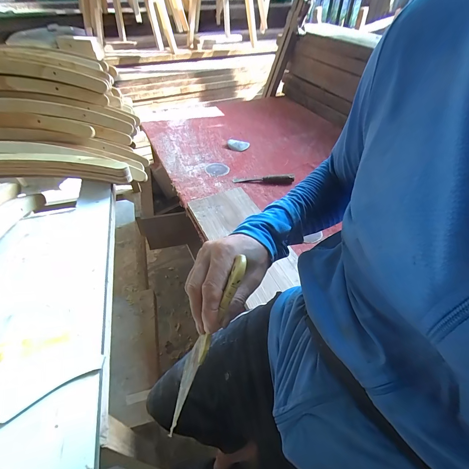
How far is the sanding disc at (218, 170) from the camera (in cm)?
101.8
